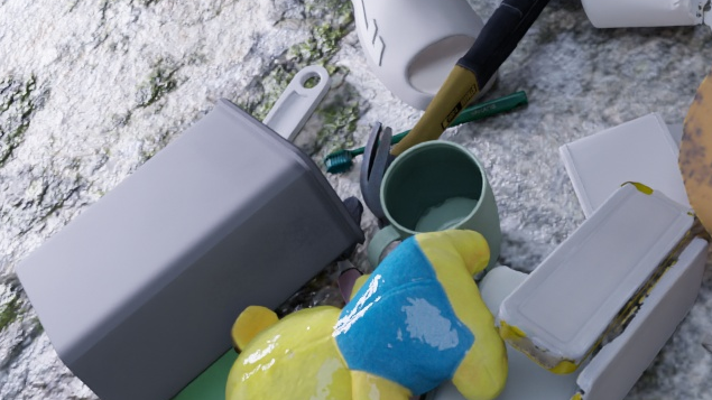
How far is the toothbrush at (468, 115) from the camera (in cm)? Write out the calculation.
Opposite edges: (323, 166), (528, 98)
Real size parallel to the image plane ≈ 19.0 cm
Size in pixels = √((528 - 323)² + (166 - 98)²) = 216 px
Focal length ≈ 1030 px
Depth = focal length × real size / size in pixels = 1030 × 19.0 / 216 = 90.6 cm
